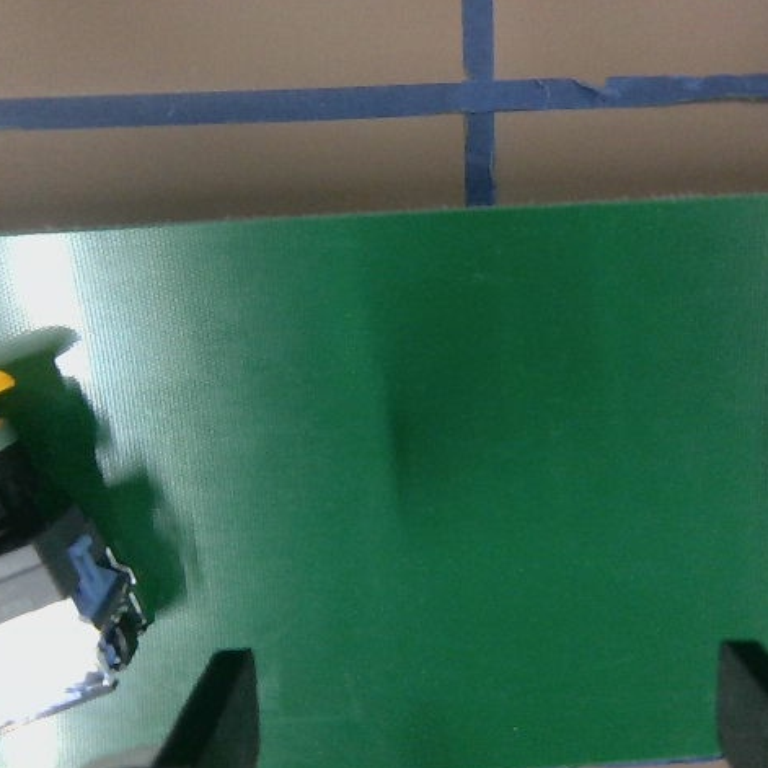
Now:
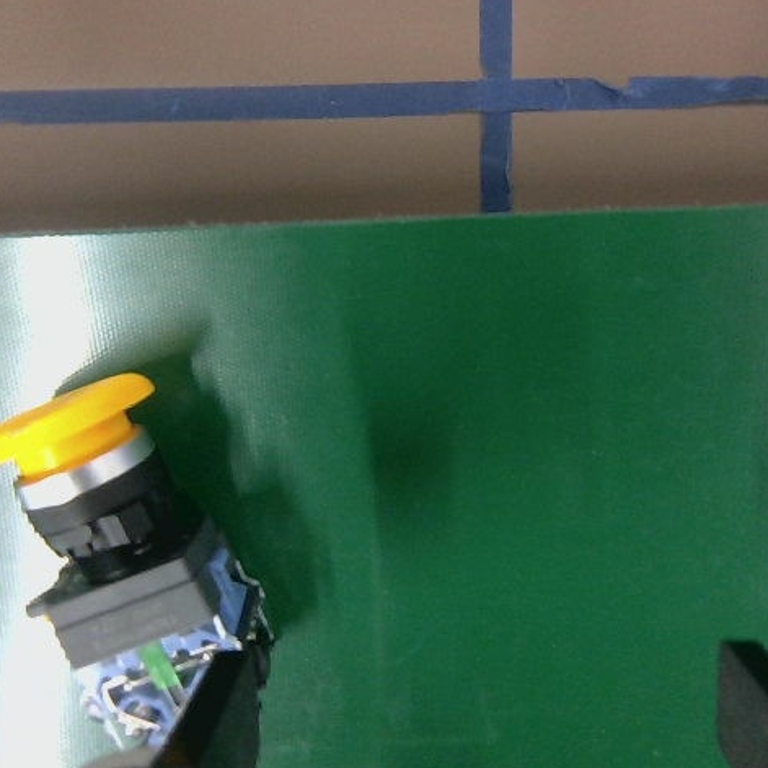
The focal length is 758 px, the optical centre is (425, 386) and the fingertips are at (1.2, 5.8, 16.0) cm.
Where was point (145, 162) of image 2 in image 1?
[142, 164]
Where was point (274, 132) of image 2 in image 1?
[266, 134]
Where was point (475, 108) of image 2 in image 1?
[459, 108]
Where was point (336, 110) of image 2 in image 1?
[326, 112]
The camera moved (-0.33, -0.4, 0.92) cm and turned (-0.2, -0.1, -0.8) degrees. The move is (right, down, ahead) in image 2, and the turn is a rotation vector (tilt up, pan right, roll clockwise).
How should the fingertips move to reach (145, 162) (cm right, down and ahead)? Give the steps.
Match in image 1: (142, 164)
Lens distortion: small
Without the rotation = (142, 164) rotated by (0.2, 0.1, 0.8) degrees = (146, 157)
Parallax in y = 157 − 162 = -5 px, too small to triangulate
Depth ≈ 23.9 cm
Right of the camera = (x − centre x) × depth / focal length = (145 − 425) × 23.9 / 758 = -8.8 cm
Down from the camera = (y − centre y) × depth / focal length = (162 − 386) × 23.9 / 758 = -7.1 cm
Offset = (right, down, depth) − fingertips = (-8.8, -7.1, 23.9) − (1.2, 5.8, 16.0) = (-10.0, -12.9, 7.9) cm
Between the fingers? no
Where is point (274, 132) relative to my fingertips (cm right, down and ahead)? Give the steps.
Match in image 1: (266, 134)
Lens distortion: small
Without the rotation = (266, 134) rotated by (0.2, 0.1, 0.8) degrees = (271, 129)
Parallax in x = 271 − 274 = -3 px, too small to triangulate
Depth ≈ 23.9 cm
Right of the camera = (x − centre x) × depth / focal length = (274 − 425) × 23.9 / 758 = -4.8 cm
Down from the camera = (y − centre y) × depth / focal length = (132 − 386) × 23.9 / 758 = -8.0 cm
Offset = (right, down, depth) − fingertips = (-4.8, -8.0, 23.9) − (1.2, 5.8, 16.0) = (-6.0, -13.8, 7.9) cm
Between the fingers? no
